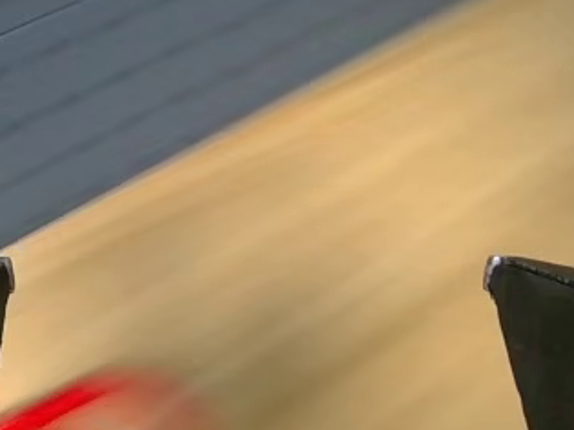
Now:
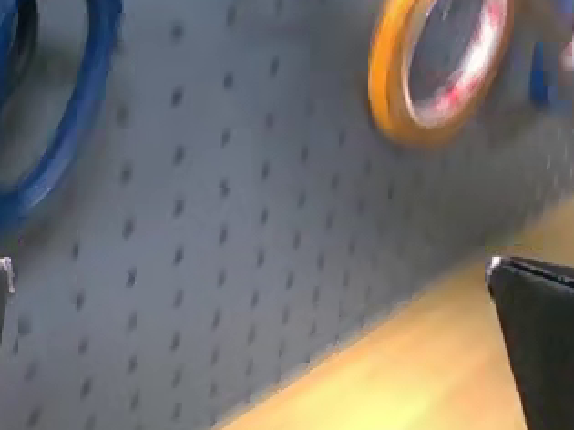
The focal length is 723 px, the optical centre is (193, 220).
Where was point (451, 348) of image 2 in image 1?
[425, 111]
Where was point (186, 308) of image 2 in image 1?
[5, 40]
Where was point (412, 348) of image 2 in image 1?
[373, 112]
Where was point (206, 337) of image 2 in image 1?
[53, 85]
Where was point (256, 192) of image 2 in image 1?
out of view
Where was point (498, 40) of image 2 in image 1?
out of view
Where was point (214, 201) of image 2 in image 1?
out of view
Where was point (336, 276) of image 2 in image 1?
[256, 8]
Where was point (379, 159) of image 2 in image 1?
out of view
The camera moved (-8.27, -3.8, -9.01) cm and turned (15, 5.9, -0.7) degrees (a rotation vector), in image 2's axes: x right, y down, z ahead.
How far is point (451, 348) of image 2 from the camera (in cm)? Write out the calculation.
Same point in image 1: (425, 111)
Lens distortion: small
Without the rotation = (425, 111) rotated by (-15, -5.9, 0.7) degrees = (344, 304)
Shift in x = 344 - 451 = -107 px
Pixels from centre = 344 - 193 = 151 px
Depth = (focal length · move right - pixels from centre · move ahead) / shift = (723 · (-8.27) - 151 · (-9.01)) / (-107) = (-5979.21 - (-1360.51)) / (-107) = -4618.7 / (-107) = 43.2 cm
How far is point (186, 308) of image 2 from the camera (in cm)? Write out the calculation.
Same point in image 1: (5, 40)
Lens distortion: small
Without the rotation = (5, 40) rotated by (-15, -5.9, 0.7) degrees = (-69, 228)
Shift in x = -69 - 186 = -255 px
Pixels from centre = -69 - 193 = -262 px
Depth = (focal length · move right - pixels from centre · move ahead) / shift = (723 · (-8.27) - (-262) · (-9.01)) / (-255) = (-5979.21 - 2360.62) / (-255) = -8339.83 / (-255) = 32.7 cm
